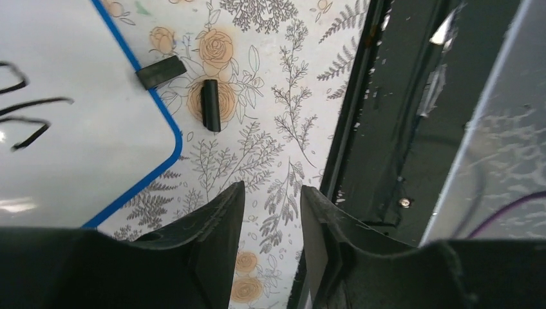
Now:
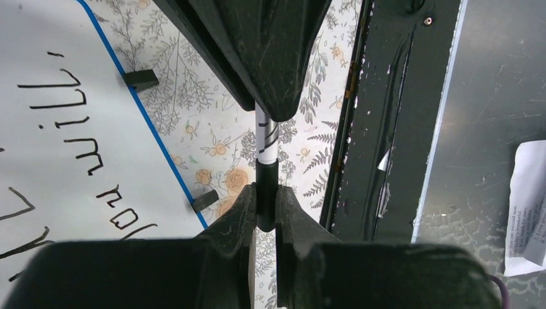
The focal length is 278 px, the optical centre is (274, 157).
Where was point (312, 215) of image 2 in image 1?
[328, 109]
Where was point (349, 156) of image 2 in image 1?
[392, 15]
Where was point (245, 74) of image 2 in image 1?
moved
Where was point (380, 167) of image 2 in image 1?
[436, 39]
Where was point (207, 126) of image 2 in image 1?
out of view
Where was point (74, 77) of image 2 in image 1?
out of view
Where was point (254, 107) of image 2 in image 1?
moved
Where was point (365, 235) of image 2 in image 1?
[399, 142]
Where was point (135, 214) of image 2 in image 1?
[21, 74]
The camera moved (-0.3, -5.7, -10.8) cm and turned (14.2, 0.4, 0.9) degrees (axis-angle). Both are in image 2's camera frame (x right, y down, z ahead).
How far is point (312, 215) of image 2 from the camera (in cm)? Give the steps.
Match in image 1: (328, 109)
Lens distortion: small
Corrected for the turn = (328, 109) rotated by (-14.2, -0.4, -0.9) degrees = (325, 178)
Shift in y = 178 - 215 = -37 px
Pixels from centre = 178 - 157 = 21 px
Depth = (focal length * move down - pixels from centre * move ahead) / shift = (278 * (-5.7) - 21 * (-10.8)) / (-37) = (-1584.6 - (-226.8)) / (-37) = -1357.8 / (-37) = 36.7 cm
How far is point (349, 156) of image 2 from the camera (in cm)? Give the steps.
Match in image 1: (392, 15)
Lens distortion: small
Corrected for the turn = (392, 15) rotated by (-14.2, -0.4, -0.9) degrees = (378, 92)
Shift in y = 92 - 156 = -64 px
Pixels from centre = 92 - 157 = -65 px
Depth = (focal length * move down - pixels from centre * move ahead) / shift = (278 * (-5.7) - (-65) * (-10.8)) / (-64) = (-1584.6 - 702) / (-64) = -2286.6 / (-64) = 35.7 cm
